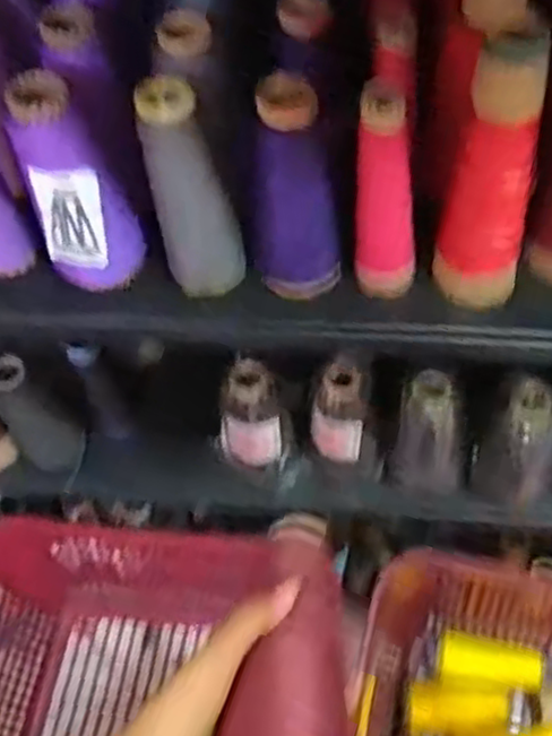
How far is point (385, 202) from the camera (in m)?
0.559
